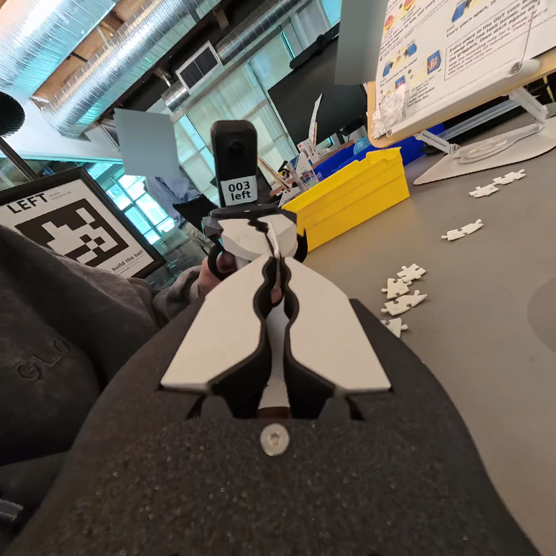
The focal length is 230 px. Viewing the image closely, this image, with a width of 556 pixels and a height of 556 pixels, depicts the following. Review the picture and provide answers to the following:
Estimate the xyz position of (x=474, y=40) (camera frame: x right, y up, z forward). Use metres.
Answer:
(0.291, 0.353, 0.346)

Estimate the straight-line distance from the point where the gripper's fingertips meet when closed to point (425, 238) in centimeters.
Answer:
29.6

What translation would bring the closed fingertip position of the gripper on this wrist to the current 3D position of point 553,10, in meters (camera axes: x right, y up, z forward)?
(0.327, 0.307, 0.133)

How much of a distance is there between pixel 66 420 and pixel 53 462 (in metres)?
0.04

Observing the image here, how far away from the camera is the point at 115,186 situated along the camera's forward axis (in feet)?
15.07

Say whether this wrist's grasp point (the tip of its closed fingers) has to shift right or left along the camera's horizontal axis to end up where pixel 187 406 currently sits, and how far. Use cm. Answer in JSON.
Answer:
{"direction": "left", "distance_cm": 2.2}

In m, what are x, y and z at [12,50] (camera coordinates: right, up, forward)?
(-2.277, 1.952, 1.999)

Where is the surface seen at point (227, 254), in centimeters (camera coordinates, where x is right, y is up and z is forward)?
(-4.7, 2.2, 21.6)

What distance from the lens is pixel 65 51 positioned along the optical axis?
2.22 meters

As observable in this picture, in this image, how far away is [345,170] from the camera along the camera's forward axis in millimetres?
652

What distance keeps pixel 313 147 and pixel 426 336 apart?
6.921ft

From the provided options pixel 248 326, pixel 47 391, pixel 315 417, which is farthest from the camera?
pixel 47 391

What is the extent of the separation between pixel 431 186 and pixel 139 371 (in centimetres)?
58.7

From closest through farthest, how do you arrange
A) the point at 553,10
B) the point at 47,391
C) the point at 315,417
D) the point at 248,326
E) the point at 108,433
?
the point at 108,433
the point at 248,326
the point at 315,417
the point at 47,391
the point at 553,10

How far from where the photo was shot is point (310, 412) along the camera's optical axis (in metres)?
0.19

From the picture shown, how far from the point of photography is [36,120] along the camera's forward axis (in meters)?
2.71

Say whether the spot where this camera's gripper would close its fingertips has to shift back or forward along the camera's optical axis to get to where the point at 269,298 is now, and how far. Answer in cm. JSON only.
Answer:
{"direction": "back", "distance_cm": 3.7}

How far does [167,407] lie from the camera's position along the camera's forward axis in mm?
58

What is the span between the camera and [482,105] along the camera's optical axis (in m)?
0.66

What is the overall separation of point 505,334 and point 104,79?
13.326 feet

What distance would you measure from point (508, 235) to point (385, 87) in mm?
419

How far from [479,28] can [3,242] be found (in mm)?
681

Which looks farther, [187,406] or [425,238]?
[425,238]

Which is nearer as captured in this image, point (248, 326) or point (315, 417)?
point (248, 326)

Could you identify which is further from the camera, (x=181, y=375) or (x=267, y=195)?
(x=267, y=195)

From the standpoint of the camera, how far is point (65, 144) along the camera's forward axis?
2.93 m

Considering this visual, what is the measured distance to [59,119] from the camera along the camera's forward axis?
2848 millimetres
